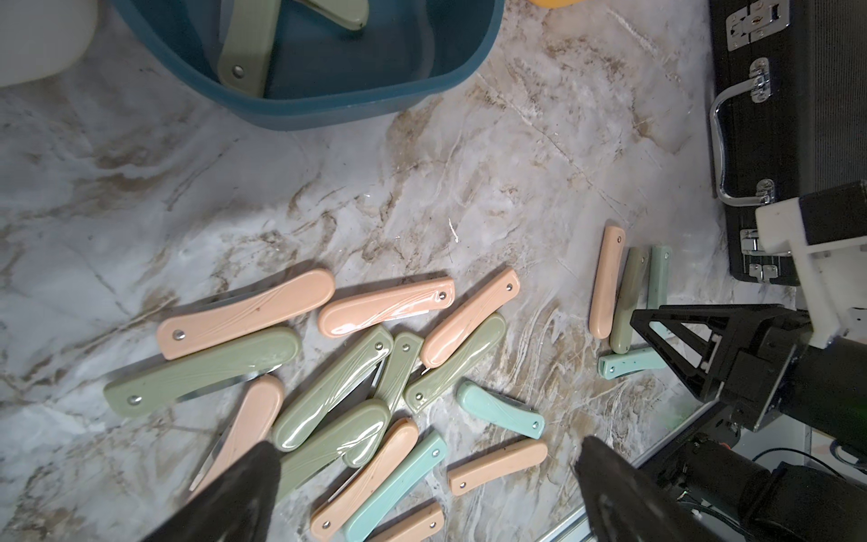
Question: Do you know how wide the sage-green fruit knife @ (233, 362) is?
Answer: It measures about 2.5cm.

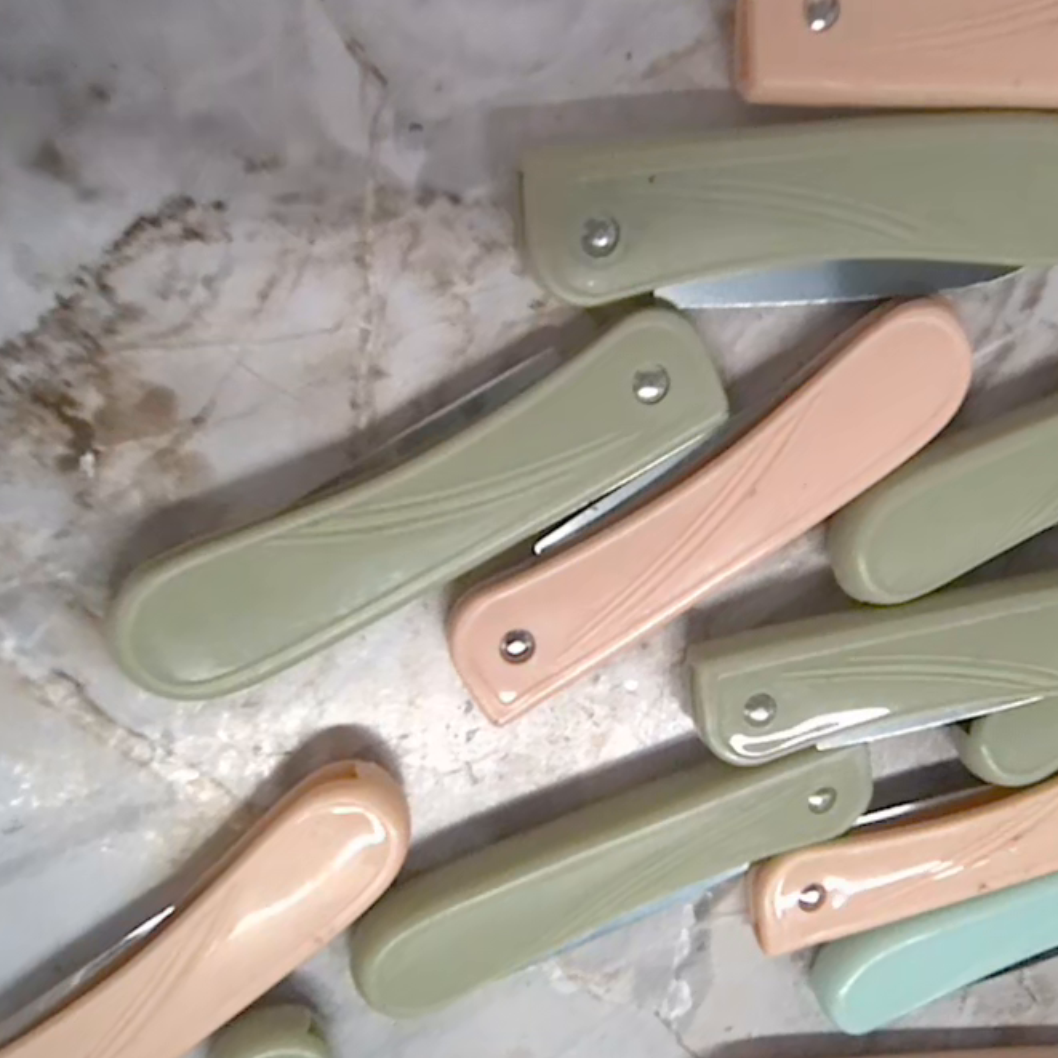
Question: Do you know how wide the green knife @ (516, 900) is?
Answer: It measures about 2.1cm.

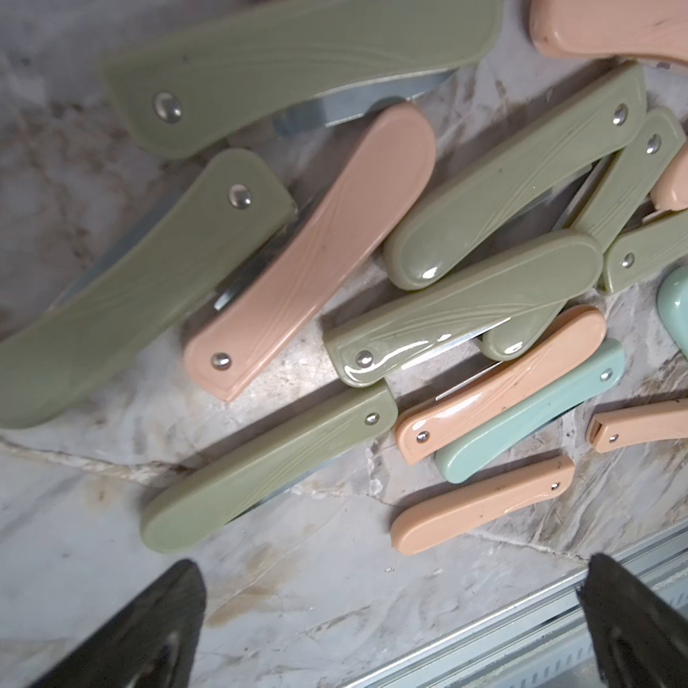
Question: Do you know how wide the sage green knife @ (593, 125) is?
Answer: It measures about 2.0cm.

